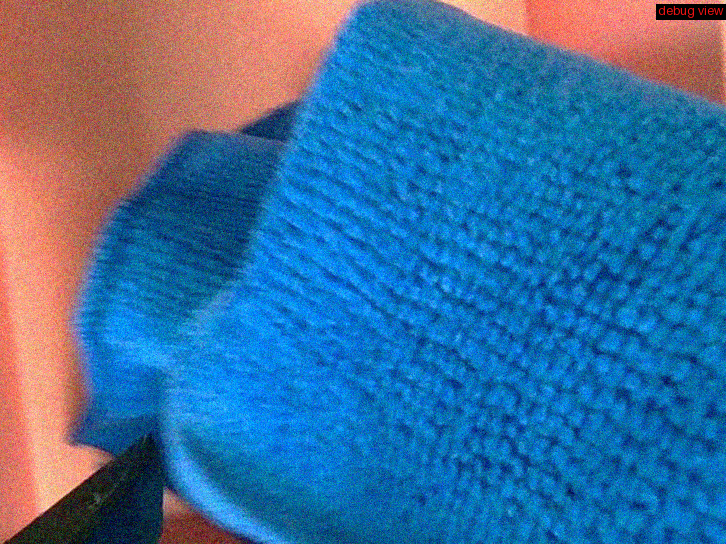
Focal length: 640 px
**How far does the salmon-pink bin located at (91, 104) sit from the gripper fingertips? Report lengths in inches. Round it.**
roughly 8 inches

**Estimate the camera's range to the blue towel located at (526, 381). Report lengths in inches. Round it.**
roughly 3 inches

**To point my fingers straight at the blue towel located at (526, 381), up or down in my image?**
up

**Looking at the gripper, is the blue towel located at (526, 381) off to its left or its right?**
right

